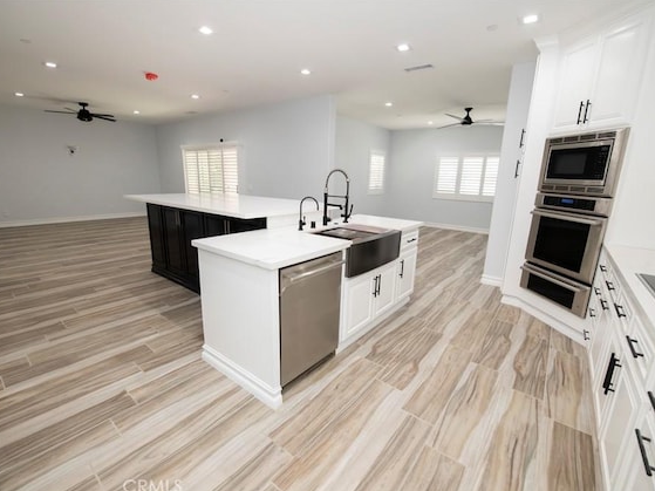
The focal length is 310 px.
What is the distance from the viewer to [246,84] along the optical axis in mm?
4606

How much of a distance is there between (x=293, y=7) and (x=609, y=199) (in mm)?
2882

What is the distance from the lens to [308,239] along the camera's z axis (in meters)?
2.26

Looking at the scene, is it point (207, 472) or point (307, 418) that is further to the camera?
point (307, 418)

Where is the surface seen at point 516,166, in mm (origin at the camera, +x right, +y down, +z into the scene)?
(2183, -908, 3566)

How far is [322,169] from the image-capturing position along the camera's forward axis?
5.27m

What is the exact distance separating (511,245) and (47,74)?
642 cm

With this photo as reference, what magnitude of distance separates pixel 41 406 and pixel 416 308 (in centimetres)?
305

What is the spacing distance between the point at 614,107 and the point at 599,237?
1.01m

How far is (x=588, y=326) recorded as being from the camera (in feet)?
8.09

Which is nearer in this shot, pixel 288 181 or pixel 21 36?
pixel 21 36

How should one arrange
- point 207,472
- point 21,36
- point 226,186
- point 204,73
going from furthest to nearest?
point 226,186
point 204,73
point 21,36
point 207,472

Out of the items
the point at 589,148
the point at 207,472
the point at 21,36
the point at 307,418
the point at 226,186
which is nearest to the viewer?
the point at 207,472

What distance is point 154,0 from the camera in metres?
2.40

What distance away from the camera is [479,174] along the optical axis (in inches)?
292

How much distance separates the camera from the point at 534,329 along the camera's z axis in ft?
9.39

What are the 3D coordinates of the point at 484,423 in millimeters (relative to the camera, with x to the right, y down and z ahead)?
(911, 1032, 1783)

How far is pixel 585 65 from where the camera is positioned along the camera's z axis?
8.56 ft

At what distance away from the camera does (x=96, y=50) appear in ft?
11.3

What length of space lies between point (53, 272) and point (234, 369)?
3.73 metres

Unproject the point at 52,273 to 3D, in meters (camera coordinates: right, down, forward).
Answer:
(-3.66, 0.37, 4.14)

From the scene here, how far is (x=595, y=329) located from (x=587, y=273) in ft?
1.73

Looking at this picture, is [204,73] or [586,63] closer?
[586,63]
